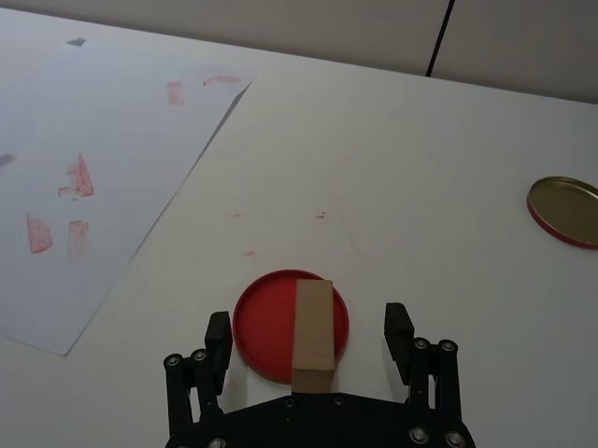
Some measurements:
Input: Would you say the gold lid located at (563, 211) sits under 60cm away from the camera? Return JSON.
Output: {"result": true}
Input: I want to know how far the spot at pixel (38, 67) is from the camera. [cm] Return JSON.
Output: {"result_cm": 36.4}
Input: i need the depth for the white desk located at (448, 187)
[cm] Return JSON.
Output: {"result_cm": 28.4}
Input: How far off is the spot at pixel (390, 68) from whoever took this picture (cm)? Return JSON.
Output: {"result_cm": 39.4}
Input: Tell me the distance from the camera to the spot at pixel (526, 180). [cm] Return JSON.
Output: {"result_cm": 29.2}
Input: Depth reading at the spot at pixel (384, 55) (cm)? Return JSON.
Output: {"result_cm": 38.5}
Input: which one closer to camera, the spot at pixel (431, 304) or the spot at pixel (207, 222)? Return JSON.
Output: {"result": "spot at pixel (431, 304)"}
